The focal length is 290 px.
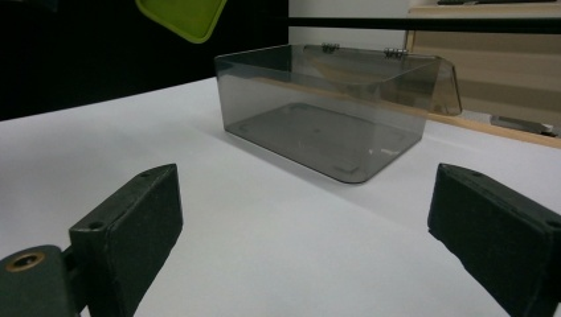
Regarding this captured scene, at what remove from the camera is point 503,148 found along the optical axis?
0.33m

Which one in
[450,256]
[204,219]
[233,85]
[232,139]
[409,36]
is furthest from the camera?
[409,36]

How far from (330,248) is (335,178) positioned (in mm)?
90

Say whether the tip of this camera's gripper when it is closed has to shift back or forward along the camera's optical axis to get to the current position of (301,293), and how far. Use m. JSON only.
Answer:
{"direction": "forward", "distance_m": 0.062}

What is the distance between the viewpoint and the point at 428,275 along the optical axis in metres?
0.18

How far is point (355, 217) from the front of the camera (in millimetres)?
235

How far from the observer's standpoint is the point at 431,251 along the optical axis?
19.9cm

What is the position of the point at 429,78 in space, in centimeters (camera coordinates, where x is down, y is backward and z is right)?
(-8.4, -30.3, 15.8)

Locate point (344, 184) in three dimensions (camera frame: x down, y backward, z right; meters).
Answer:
(0.025, -0.276, 0.062)

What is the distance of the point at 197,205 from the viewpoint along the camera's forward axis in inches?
10.07

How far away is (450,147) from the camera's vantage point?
13.23 inches

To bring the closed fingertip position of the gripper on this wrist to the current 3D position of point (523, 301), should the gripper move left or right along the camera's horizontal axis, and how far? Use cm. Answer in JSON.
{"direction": "right", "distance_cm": 4.7}

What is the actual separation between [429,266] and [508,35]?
4.330ft

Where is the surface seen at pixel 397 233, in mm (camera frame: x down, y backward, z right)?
(57, -217, 89)

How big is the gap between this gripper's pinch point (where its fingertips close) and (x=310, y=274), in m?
0.10

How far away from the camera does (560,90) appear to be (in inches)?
42.00

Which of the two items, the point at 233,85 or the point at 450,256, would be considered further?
the point at 233,85

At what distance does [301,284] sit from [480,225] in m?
0.13

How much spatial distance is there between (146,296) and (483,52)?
4.790 feet

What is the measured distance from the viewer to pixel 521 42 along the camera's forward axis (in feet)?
3.55

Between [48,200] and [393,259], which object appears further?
[48,200]

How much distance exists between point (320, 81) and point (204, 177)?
15.1cm

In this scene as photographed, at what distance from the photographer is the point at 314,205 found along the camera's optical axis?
9.82 inches

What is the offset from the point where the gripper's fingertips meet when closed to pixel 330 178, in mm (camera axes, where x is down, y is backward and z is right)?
(14, -174, 41)

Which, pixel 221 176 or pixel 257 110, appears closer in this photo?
pixel 221 176

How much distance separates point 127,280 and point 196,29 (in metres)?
0.28

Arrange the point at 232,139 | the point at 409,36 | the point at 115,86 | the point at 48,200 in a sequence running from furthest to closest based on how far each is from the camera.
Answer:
1. the point at 409,36
2. the point at 115,86
3. the point at 232,139
4. the point at 48,200
